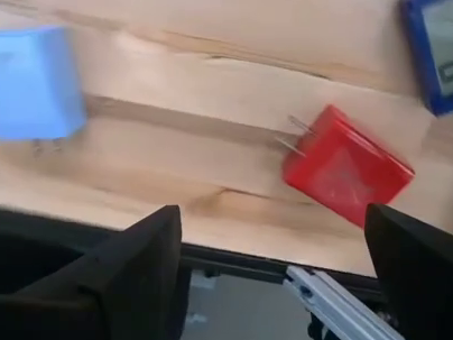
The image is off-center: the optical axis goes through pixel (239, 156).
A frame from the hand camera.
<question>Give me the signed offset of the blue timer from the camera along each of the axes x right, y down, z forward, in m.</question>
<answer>(0.108, -0.053, 0.190)</answer>
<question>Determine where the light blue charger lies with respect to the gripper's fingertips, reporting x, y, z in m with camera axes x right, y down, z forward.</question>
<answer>(-0.124, -0.056, 0.072)</answer>
